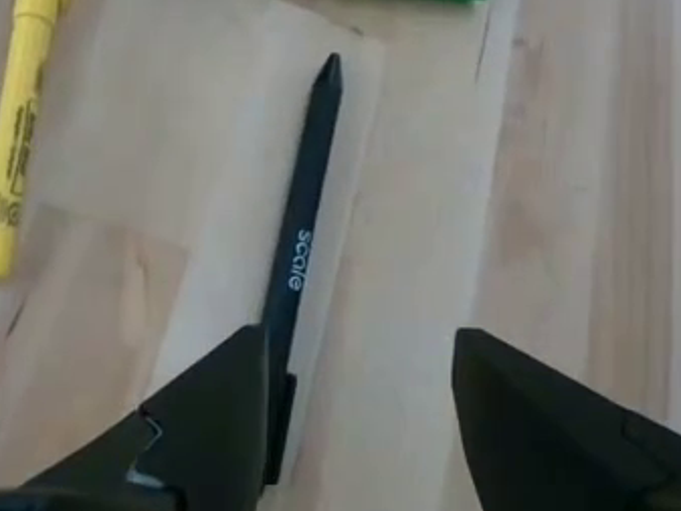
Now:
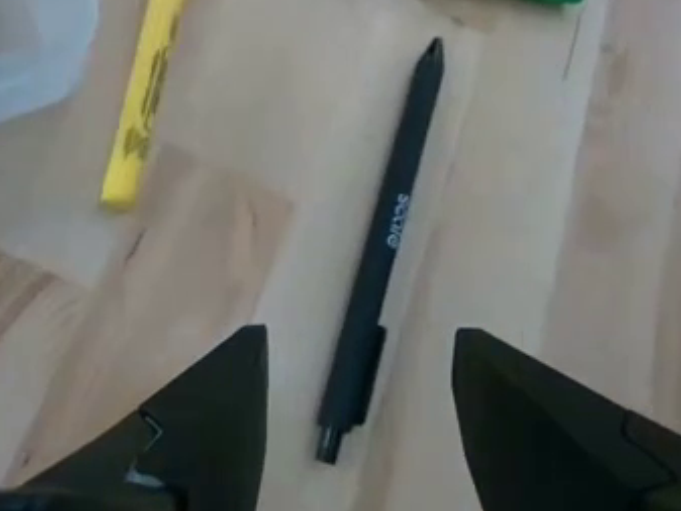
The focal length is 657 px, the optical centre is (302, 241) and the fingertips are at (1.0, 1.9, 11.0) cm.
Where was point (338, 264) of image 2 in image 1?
[240, 314]
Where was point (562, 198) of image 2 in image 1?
[480, 210]
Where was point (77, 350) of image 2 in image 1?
out of view
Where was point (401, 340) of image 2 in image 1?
[313, 387]
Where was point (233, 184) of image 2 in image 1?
[119, 239]
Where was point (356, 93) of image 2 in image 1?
[249, 123]
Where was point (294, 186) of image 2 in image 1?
[187, 233]
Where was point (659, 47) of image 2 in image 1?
[576, 34]
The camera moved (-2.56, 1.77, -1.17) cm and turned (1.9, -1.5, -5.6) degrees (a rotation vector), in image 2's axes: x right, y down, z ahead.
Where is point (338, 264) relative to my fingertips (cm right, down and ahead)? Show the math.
Match in image 1: (240, 314)
Lens distortion: small
Corrected for the turn = (240, 314) rotated by (-1.9, 1.5, 5.6) degrees = (249, 330)
Shift in x = 249 - 338 = -89 px
Pixels from centre = 249 - 302 = -53 px
Depth = (focal length · move right - pixels from centre · move ahead) / shift = (657 · (-2.56) - (-53) · (-1.17)) / (-89) = (-1681.92 - 62.01) / (-89) = -1743.93 / (-89) = 19.6 cm
Right of the camera = (x - centre x) · depth / focal length = (338 - 302) · 19.6 / 657 = 1.1 cm
Down from the camera = (y - centre y) · depth / focal length = (264 - 241) · 19.6 / 657 = 0.7 cm
Offset = (right, down, depth) - fingertips = (1.1, 0.7, 19.6) - (1.0, 1.9, 11.0) = (0.1, -1.2, 8.6) cm
If I closed now, would that point be between the fingertips? no
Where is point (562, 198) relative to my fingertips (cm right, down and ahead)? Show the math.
Match in image 1: (480, 210)
Lens distortion: small
Corrected for the turn = (480, 210) rotated by (-1.9, 1.5, 5.6) degrees = (500, 250)
Shift in x = 500 - 562 = -62 px
Pixels from centre = 500 - 302 = 198 px
Depth = (focal length · move right - pixels from centre · move ahead) / shift = (657 · (-2.56) - 198 · (-1.17)) / (-62) = (-1681.92 - (-231.66)) / (-62) = -1450.26 / (-62) = 23.4 cm
Right of the camera = (x - centre x) · depth / focal length = (562 - 302) · 23.4 / 657 = 9.3 cm
Down from the camera = (y - centre y) · depth / focal length = (198 - 241) · 23.4 / 657 = -1.5 cm
Offset = (right, down, depth) - fingertips = (9.3, -1.5, 23.4) - (1.0, 1.9, 11.0) = (8.3, -3.4, 12.4) cm
If I closed now, would that point be between the fingertips? no
